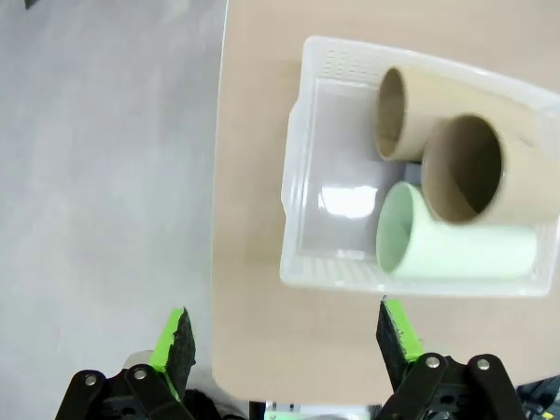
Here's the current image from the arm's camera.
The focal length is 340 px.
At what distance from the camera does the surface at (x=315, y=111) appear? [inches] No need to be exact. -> 13 in
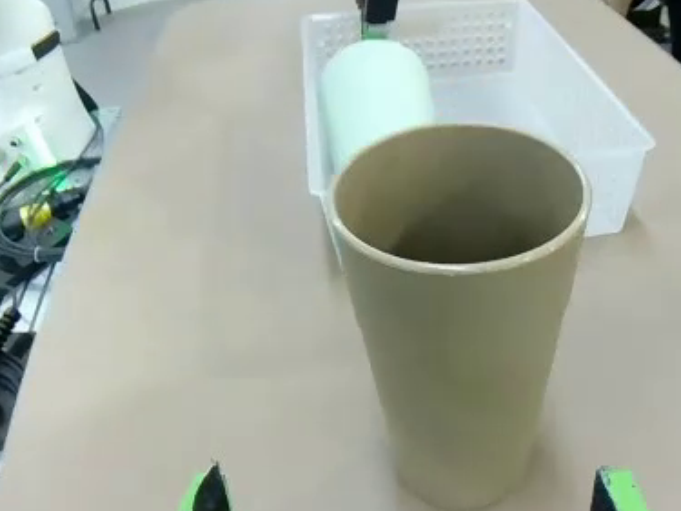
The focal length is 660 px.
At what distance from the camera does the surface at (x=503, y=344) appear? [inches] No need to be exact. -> 8 in
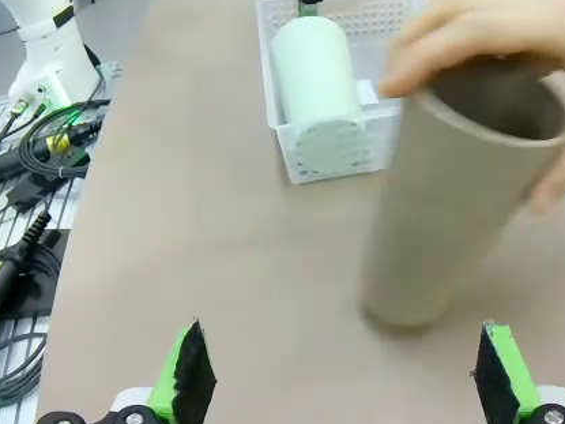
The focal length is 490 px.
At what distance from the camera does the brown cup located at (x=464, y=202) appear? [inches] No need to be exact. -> 8 in
